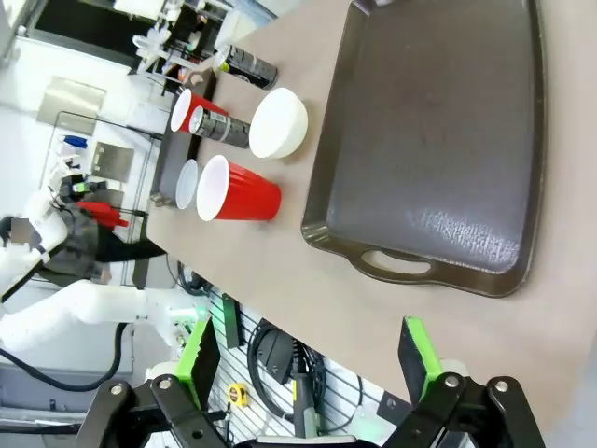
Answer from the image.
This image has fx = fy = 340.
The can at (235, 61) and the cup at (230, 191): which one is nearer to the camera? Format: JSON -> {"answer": "cup"}
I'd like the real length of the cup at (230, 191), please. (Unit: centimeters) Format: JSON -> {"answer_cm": 13.1}
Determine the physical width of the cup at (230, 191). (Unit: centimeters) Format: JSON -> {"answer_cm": 8.0}
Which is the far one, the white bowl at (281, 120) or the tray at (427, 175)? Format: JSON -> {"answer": "white bowl"}
